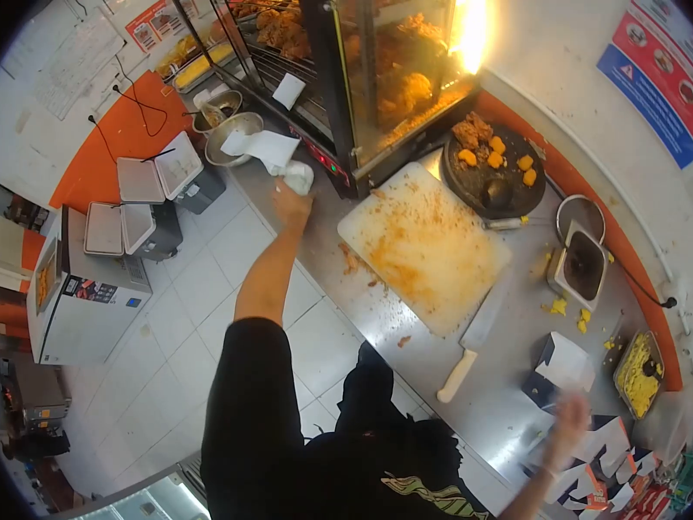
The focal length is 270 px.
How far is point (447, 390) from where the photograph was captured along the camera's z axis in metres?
0.503

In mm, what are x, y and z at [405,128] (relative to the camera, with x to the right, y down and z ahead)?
(126, -287, 520)

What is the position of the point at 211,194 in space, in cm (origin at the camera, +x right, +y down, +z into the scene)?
(-87.9, -42.6, 153.6)

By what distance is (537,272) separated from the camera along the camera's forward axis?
0.540 metres

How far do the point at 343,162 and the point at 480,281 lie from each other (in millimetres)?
395

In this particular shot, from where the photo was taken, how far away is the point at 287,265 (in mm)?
452

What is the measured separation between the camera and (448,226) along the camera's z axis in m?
0.585

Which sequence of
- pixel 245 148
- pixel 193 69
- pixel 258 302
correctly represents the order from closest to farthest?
pixel 258 302 < pixel 245 148 < pixel 193 69

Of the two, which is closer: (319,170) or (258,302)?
(258,302)

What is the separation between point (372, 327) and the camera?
568 mm

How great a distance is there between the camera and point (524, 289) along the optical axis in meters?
0.535

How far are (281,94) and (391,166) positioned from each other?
1.117ft

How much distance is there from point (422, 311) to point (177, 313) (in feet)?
5.060

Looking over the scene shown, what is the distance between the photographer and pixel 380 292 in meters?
0.584

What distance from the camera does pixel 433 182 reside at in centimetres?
61.5

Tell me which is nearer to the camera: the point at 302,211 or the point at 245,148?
the point at 302,211

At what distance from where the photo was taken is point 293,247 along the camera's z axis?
493mm

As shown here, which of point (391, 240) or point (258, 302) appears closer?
point (258, 302)

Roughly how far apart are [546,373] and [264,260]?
2.072 feet

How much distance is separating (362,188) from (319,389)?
1.153m

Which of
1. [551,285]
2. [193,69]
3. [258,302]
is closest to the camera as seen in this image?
[258,302]

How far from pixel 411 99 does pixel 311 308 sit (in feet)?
3.768

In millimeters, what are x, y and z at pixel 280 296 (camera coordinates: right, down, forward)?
(-100, 54, 393)
